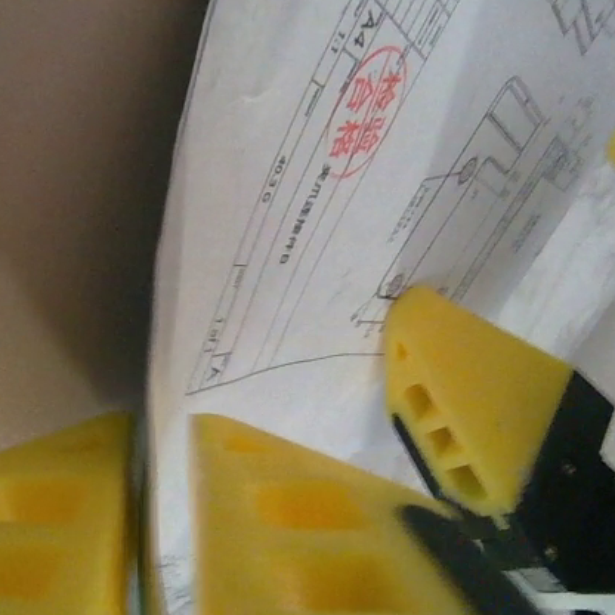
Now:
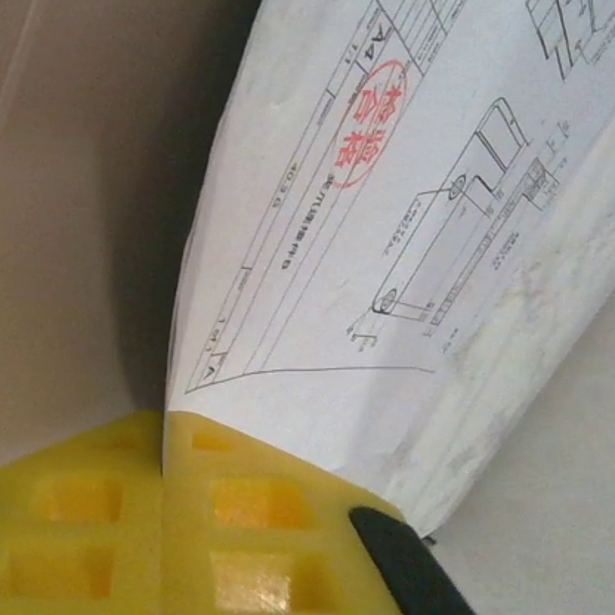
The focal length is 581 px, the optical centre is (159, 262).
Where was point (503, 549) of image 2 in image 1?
hidden
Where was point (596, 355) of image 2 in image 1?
out of view
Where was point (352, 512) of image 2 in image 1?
on the gripper
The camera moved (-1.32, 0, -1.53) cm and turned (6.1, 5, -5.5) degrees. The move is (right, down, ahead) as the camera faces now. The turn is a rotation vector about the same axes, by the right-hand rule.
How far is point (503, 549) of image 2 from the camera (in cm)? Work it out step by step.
Match in image 1: hidden, so can't triangulate
Estimated depth ~ 55.4 cm
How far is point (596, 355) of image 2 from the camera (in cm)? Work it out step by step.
Match in image 1: out of view, so can't triangulate
Estimated depth ~ 52.4 cm
